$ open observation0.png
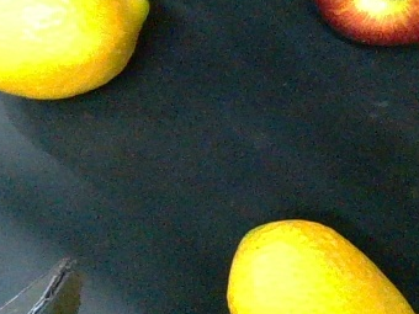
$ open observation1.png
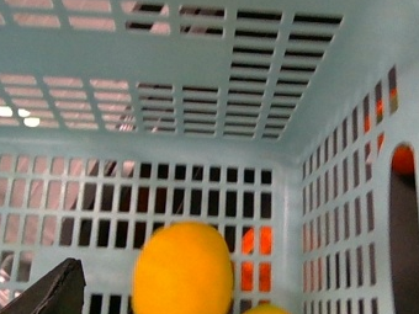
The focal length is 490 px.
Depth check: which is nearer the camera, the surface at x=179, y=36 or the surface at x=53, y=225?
surface at x=179, y=36

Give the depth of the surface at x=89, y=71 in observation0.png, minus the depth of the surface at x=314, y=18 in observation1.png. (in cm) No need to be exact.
-6

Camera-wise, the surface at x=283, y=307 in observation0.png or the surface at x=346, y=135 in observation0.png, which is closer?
surface at x=283, y=307 in observation0.png

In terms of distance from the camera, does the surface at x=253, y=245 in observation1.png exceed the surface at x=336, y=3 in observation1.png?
Yes

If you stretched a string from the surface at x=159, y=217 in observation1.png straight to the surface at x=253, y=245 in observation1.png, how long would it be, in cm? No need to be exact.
7

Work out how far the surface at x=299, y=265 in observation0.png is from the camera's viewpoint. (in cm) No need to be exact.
16

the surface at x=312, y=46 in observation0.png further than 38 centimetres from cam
No

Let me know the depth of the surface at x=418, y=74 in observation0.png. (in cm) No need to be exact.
24

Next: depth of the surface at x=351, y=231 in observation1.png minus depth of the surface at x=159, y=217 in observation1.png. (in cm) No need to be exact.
-10

